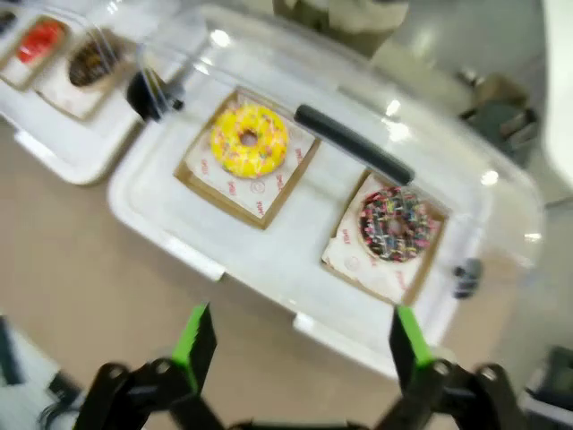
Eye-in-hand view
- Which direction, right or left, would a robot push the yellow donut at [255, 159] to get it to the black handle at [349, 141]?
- right
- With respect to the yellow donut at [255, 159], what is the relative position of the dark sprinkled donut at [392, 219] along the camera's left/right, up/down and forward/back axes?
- right 16.3 centimeters; down 7.1 centimeters; forward 0.1 centimeters
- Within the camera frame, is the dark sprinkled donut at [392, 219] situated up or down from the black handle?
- down
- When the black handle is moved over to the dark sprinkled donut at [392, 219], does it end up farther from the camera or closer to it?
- farther
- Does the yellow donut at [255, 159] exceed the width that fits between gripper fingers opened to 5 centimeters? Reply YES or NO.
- YES
